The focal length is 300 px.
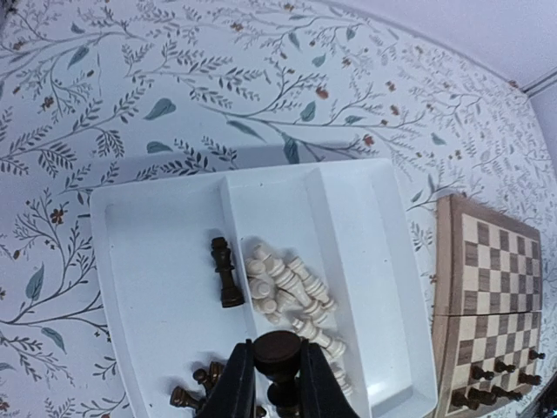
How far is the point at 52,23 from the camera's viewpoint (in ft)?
0.749

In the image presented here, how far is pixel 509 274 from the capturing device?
1.064 feet

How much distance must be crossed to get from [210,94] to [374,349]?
0.296m

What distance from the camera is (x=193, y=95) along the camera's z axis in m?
0.263

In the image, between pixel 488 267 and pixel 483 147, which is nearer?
pixel 488 267

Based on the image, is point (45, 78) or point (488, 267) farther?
point (488, 267)

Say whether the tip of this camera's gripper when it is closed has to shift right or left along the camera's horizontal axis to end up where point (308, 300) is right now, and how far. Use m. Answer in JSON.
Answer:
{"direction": "right", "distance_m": 0.026}

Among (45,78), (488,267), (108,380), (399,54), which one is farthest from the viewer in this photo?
(399,54)

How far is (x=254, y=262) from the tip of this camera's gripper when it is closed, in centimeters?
12.7

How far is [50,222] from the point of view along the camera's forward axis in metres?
0.195

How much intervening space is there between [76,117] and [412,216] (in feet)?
1.182

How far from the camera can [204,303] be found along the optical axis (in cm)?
22.0

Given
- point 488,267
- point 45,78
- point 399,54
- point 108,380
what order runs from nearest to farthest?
point 108,380 → point 45,78 → point 488,267 → point 399,54

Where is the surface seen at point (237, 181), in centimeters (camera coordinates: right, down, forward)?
(-3.2, -1.9, 23.9)

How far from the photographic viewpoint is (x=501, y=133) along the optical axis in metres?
0.451

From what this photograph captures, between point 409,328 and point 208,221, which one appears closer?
point 208,221

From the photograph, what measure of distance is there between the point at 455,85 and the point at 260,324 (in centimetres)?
48.9

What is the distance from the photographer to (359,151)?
1.014 ft

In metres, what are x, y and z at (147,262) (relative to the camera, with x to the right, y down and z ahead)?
(-0.100, 0.045, 0.214)

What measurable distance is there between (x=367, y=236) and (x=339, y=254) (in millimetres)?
62

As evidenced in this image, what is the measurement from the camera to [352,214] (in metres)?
0.283

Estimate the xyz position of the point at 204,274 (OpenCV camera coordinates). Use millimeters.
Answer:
(-56, 55, 226)

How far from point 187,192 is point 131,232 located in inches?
2.21

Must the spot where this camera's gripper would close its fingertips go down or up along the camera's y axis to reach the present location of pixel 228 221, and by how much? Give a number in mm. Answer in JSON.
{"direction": "up", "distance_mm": 39}

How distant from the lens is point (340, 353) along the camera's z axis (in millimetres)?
228

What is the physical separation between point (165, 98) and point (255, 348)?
242mm

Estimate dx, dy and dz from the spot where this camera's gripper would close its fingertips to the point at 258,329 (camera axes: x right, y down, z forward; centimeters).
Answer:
(-1.4, 4.1, 11.5)
